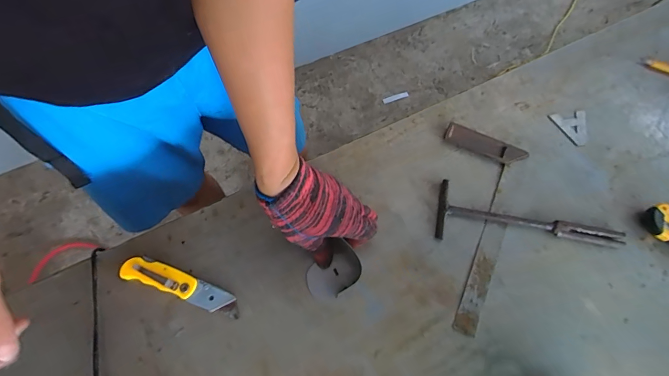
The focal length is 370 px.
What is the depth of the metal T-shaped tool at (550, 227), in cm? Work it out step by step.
Opposite edges: (435, 225), (625, 234)
Real size across the view ≈ 23.5 cm
Size in pixels = √((625 − 435)² + (234 − 225)²) = 190 px
Depth = focal length × real size ÷ size in pixels = 370 × 23.5 ÷ 190 = 45.8 cm
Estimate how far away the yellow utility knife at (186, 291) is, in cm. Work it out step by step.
Opposite edges: (120, 266), (238, 310)
Real size across the view ≈ 14.6 cm
Size in pixels = √((238 − 120)² + (310 − 266)²) = 126 px
Depth = focal length × real size ÷ size in pixels = 370 × 14.6 ÷ 126 = 42.9 cm
